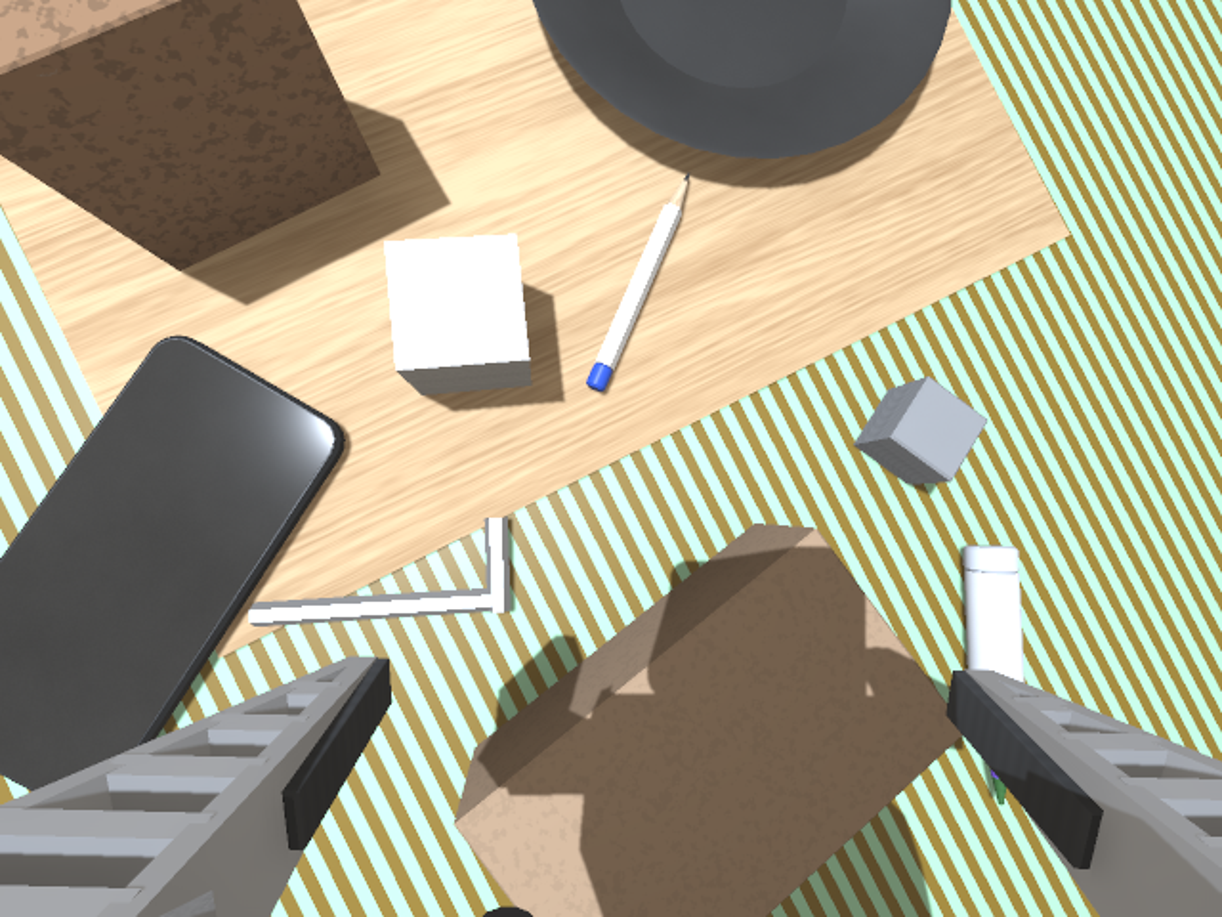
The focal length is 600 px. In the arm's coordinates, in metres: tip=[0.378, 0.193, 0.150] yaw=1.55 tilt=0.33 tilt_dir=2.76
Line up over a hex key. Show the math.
Hex key: at (405, 600)
Going straight down, the gripper lands at: (598, 586)
Offset right in the picture: about -0.069 m
Offset up in the picture: about -0.004 m
Picture right, in the arm's axes = (cos(yaw), sin(yaw)) = (cos(1.55), sin(1.55)) = (0.021, 1.000)
Picture up, in the arm's axes = (-sin(yaw), cos(yaw)) = (-1.000, 0.021)
Move = offset right * picture right + offset up * picture up = -0.069 * (0.021, 1.000) + (-0.004) * (-1.000, 0.021) = (0.003, -0.069) m
New position = tip + move = (0.378, 0.193) + (0.003, -0.069) = (0.381, 0.124) m
Length of the move = sqrt(0.003^2 + (-0.069)^2) = 0.069 m
Lined up before the move (within 0.02 m)? 0.069 >= 0.02, so no
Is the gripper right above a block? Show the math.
Block: at (457, 314)
Going straight down, the gripper lands at: (598, 586)
Offset right in the picture: about -0.051 m
Offset up in the picture: about 0.089 m
Picture right, in the arm's axes = (cos(yaw), sin(yaw)) = (cos(1.55), sin(1.55)) = (0.021, 1.000)
Picture up, in the arm's axes = (-sin(yaw), cos(yaw)) = (-1.000, 0.021)
Move = offset right * picture right + offset up * picture up = -0.051 * (0.021, 1.000) + 0.089 * (-1.000, 0.021) = (-0.090, -0.049) m
New position = tip + move = (0.378, 0.193) + (-0.090, -0.049) = (0.288, 0.144) m
Length of the move = sqrt((-0.090)^2 + (-0.049)^2) = 0.102 m
Lined up (within 0.02 m)? 0.102 >= 0.02, so no
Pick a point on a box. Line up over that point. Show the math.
Box: at (707, 746)
Going straight down, the gripper lands at: (598, 586)
Offset right in the picture: about 0.028 m
Offset up in the picture: about -0.038 m
Picture right, in the arm's axes = (cos(yaw), sin(yaw)) = (cos(1.55), sin(1.55)) = (0.021, 1.000)
Picture up, in the arm's axes = (-sin(yaw), cos(yaw)) = (-1.000, 0.021)
Move = offset right * picture right + offset up * picture up = 0.028 * (0.021, 1.000) + (-0.038) * (-1.000, 0.021) = (0.039, 0.027) m
New position = tip + move = (0.378, 0.193) + (0.039, 0.027) = (0.417, 0.220) m
Length of the move = sqrt(0.039^2 + 0.027^2) = 0.047 m
Lined up before the move (within 0.02 m)? 0.047 >= 0.02, so no
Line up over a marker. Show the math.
Marker: at (993, 616)
Going straight down, the gripper lands at: (598, 586)
Offset right in the picture: about 0.150 m
Offset up in the picture: about -0.008 m
Picture right, in the arm's axes = (cos(yaw), sin(yaw)) = (cos(1.55), sin(1.55)) = (0.021, 1.000)
Picture up, in the arm's axes = (-sin(yaw), cos(yaw)) = (-1.000, 0.021)
Move = offset right * picture right + offset up * picture up = 0.150 * (0.021, 1.000) + (-0.008) * (-1.000, 0.021) = (0.011, 0.150) m
New position = tip + move = (0.378, 0.193) + (0.011, 0.150) = (0.389, 0.343) m
Length of the move = sqrt(0.011^2 + 0.150^2) = 0.150 m
Lined up before the move (within 0.02 m)? 0.150 >= 0.02, so no
